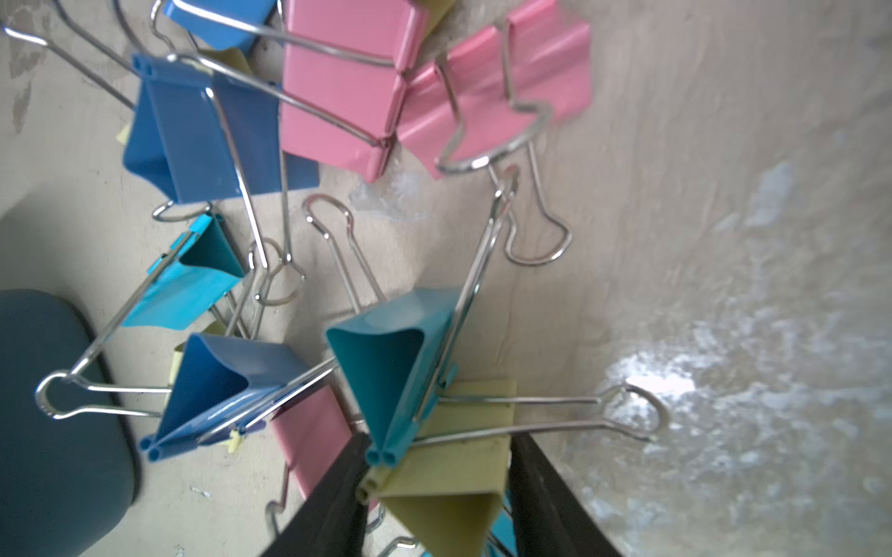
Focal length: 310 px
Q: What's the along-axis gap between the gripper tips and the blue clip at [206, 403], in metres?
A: 0.008 metres.
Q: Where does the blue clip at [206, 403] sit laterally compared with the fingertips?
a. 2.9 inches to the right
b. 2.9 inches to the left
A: b
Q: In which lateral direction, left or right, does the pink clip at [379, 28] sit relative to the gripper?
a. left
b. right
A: a
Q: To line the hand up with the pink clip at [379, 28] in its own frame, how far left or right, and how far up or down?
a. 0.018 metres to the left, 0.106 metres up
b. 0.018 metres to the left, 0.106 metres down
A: a
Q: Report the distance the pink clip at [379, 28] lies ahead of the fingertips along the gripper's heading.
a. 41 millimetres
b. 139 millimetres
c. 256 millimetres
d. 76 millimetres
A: a
